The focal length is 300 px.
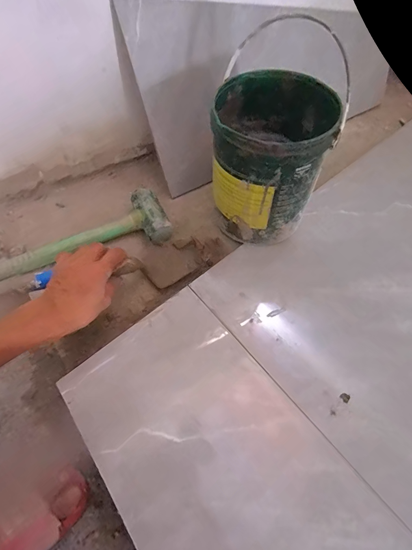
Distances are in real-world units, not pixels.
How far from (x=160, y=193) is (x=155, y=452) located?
0.425 metres

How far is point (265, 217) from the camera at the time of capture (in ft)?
1.532

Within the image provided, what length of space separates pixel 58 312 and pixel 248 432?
11.14 inches

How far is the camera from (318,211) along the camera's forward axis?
569mm

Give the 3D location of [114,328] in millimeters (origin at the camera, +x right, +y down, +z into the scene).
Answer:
(-141, 82, 468)

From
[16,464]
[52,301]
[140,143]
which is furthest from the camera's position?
[140,143]

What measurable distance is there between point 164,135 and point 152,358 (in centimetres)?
37.1

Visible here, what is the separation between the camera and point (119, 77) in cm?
47.3

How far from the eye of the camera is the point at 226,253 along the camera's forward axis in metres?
0.534

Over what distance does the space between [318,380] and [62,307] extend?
355 millimetres

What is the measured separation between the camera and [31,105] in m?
0.454

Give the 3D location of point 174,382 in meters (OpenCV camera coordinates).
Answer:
(-0.044, 0.149, 0.420)

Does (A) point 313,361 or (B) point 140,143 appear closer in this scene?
(A) point 313,361

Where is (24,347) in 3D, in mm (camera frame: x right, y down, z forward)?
(-203, 81, 339)

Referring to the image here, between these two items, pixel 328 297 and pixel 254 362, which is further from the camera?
pixel 328 297

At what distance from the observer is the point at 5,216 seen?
0.537 metres

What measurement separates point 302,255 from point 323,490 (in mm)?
337

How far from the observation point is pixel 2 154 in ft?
1.586

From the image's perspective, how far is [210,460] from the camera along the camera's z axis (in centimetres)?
38.4

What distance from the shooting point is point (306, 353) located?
1.466 feet

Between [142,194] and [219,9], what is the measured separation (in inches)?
11.53

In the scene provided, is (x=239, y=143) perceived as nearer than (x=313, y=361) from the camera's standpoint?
Yes

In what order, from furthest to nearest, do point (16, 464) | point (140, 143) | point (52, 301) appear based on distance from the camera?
1. point (140, 143)
2. point (16, 464)
3. point (52, 301)
